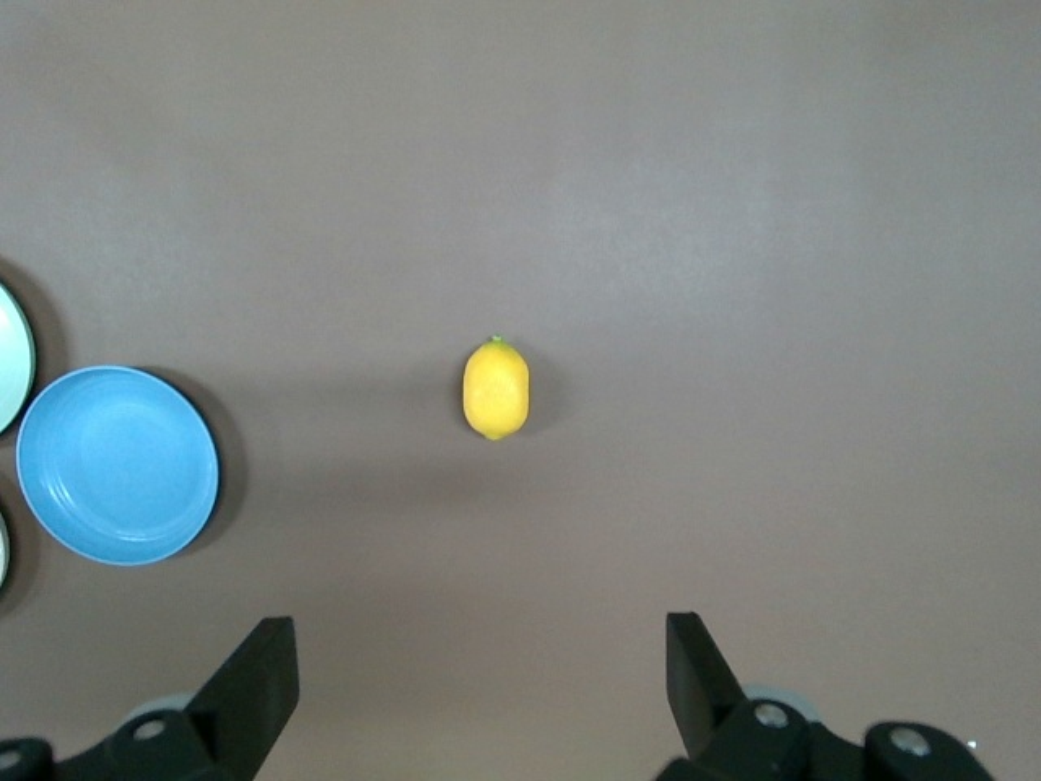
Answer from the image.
| the blue plate depth | 0.619 m |
| the yellow lemon depth | 0.543 m |
| the yellow lemon tip-to-tip length | 0.092 m |
